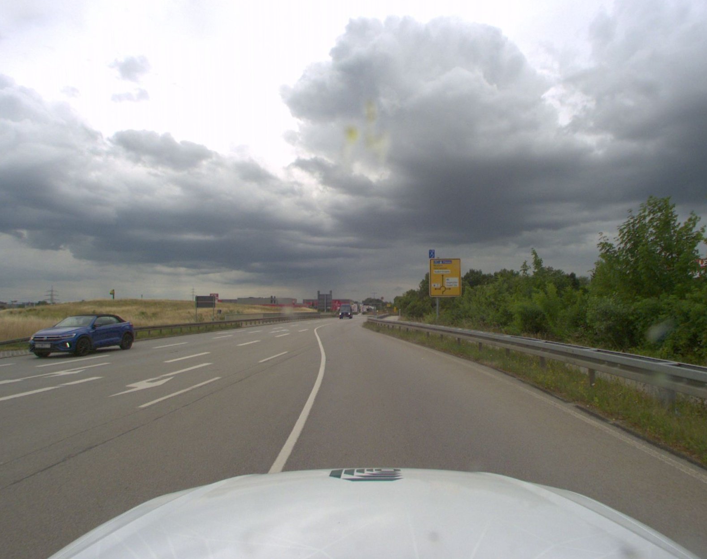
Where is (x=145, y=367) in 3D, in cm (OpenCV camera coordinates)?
(-580, 245, 1209)

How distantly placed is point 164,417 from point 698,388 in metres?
6.86

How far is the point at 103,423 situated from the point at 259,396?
8.04 feet

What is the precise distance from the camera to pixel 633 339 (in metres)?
13.4

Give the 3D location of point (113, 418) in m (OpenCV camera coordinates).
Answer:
(-3.49, 2.00, 6.26)

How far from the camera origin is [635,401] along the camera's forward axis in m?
6.38

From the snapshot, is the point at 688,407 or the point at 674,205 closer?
the point at 688,407

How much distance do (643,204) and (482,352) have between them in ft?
24.9

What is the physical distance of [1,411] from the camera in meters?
6.88

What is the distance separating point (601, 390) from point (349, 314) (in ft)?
222

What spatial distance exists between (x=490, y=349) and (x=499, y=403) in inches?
273

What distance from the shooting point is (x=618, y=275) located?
546 inches

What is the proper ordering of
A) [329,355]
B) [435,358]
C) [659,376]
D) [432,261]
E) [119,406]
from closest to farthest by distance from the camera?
1. [659,376]
2. [119,406]
3. [435,358]
4. [329,355]
5. [432,261]

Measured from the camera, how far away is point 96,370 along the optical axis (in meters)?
11.7

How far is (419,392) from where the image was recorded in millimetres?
7720

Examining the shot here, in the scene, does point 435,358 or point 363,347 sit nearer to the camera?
point 435,358

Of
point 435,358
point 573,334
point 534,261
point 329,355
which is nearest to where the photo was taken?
point 435,358

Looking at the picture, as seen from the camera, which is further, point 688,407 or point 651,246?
point 651,246

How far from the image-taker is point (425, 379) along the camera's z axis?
9.06 m

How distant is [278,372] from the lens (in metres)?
10.5

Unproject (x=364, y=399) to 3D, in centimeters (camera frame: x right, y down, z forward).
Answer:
(18, 199, 715)

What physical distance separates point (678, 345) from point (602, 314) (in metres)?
2.77

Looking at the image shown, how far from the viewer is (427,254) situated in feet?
106
